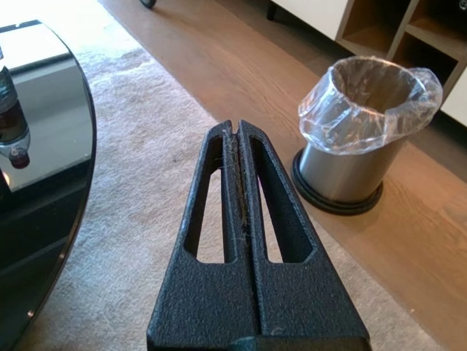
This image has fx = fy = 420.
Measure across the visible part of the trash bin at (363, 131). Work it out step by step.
Actual span: about 22.2 cm
Opposite edges: (307, 95), (396, 153)
Apparent span = sqrt((396 - 307)^2 + (153 - 95)^2) = 106 px
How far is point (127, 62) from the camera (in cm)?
136.1
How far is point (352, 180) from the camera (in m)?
0.940
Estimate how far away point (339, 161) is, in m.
0.911
